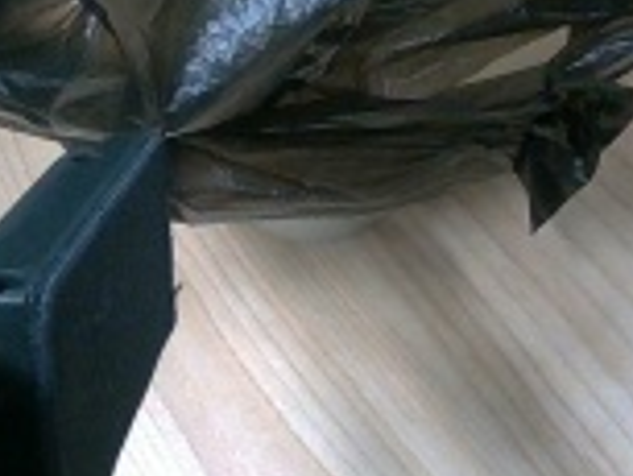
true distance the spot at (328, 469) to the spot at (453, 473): 27 millimetres
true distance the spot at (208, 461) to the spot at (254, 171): 82 millimetres
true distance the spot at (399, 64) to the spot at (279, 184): 39 millimetres
